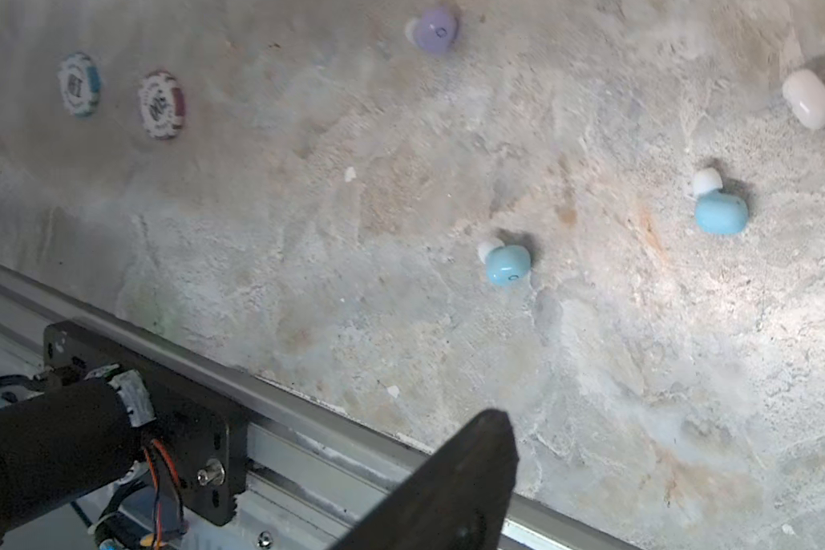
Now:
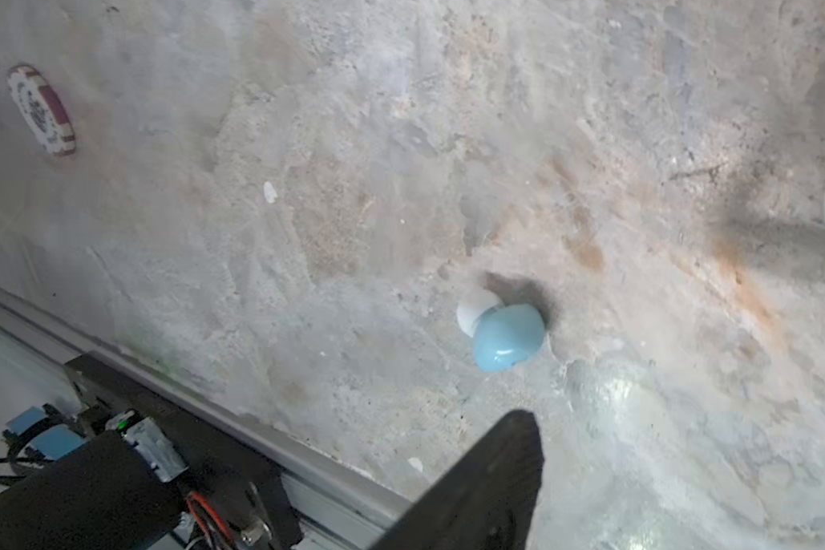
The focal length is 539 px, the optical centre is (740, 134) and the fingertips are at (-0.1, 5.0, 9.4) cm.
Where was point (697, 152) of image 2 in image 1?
[638, 158]
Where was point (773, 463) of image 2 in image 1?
[653, 346]
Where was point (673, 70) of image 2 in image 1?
[632, 117]
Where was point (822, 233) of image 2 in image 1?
[692, 201]
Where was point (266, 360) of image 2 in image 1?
[283, 310]
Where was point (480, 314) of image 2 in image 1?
[493, 249]
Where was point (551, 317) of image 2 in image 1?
[535, 257]
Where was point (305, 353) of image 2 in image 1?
[326, 300]
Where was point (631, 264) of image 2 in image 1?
[592, 221]
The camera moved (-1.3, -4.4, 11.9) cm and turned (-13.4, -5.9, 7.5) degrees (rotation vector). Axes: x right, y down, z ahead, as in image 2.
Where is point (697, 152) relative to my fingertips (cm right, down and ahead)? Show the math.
In image 1: (638, 158)
Lens distortion: small
Without the rotation = (638, 158) rotated by (13.4, 5.9, -7.5) degrees = (689, 41)
Disparity in y = 41 - 152 = -111 px
Pixels from centre = 41 - 134 = -93 px
Depth = (focal length * move down - pixels from centre * move ahead) / disparity = (539 * (-4.4) - (-93) * 11.9) / (-111) = (-2371.6 - (-1106.7)) / (-111) = -1264.9 / (-111) = 11.4 cm
Right of the camera = (x - centre x) * depth / focal length = (697 - 740) * 11.4 / 539 = -0.9 cm
Down from the camera = (y - centre y) * depth / focal length = (152 - 134) * 11.4 / 539 = 0.4 cm
Offset = (right, down, depth) - fingertips = (-0.9, 0.4, 11.4) - (-0.1, 5.0, 9.4) = (-0.8, -4.6, 2.0) cm
Would the fingertips close on that exact spot? no
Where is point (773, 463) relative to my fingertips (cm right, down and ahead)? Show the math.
In image 1: (653, 346)
Lens distortion: small
Without the rotation = (653, 346) rotated by (13.4, 5.9, -7.5) degrees = (731, 215)
Disparity in y = 215 - 463 = -248 px
Pixels from centre = 215 - 134 = 81 px
Depth = (focal length * move down - pixels from centre * move ahead) / disparity = (539 * (-4.4) - 81 * 11.9) / (-248) = (-2371.6 - 963.9) / (-248) = -3335.5 / (-248) = 13.4 cm
Right of the camera: about 0.8 cm
Down from the camera: about 7.6 cm
Offset = (right, down, depth) - fingertips = (0.8, 7.6, 13.4) - (-0.1, 5.0, 9.4) = (0.9, 2.6, 4.0) cm
Would the fingertips close on that exact spot? no
